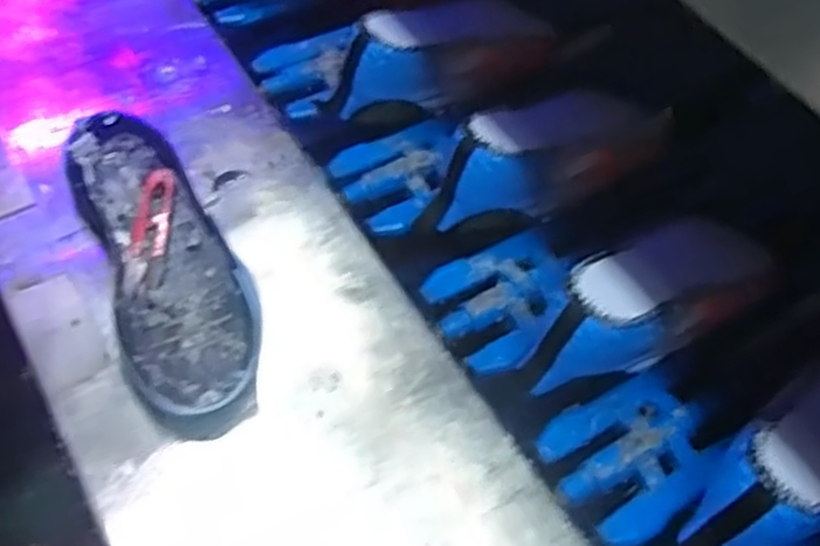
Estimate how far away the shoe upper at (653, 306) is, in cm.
59.6
